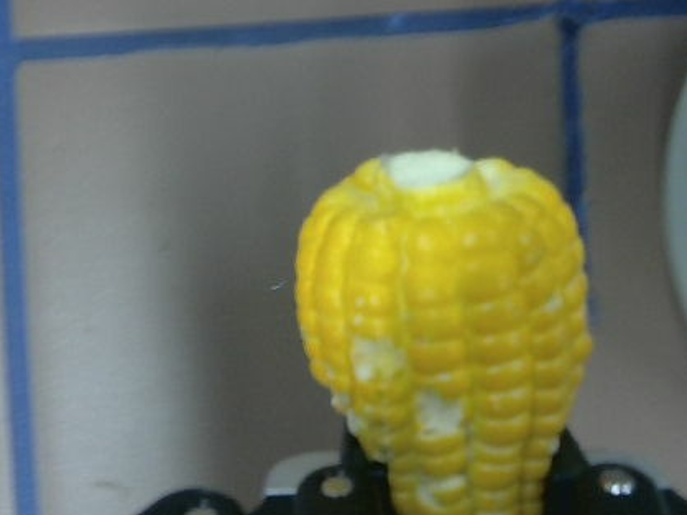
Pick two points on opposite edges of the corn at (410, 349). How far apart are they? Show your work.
Real size ≈ 4.6 cm
Edge pixels: (309, 358), (588, 334)
Size in pixels = sqrt((588 - 309)^2 + (358 - 334)^2) = 280 px
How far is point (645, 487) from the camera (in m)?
0.112
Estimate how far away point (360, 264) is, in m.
0.116
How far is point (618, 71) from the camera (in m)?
0.348
